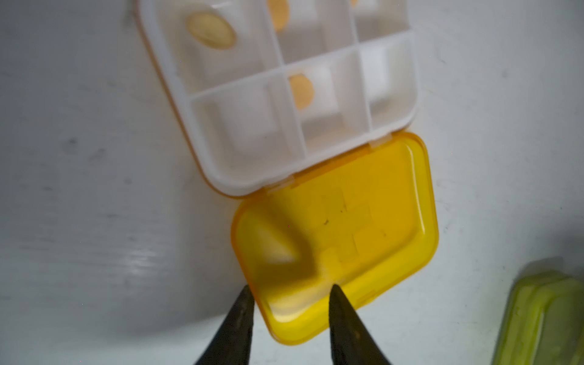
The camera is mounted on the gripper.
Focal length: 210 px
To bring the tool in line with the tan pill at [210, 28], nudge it left.
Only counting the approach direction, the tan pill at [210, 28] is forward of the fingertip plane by 0.024 m.
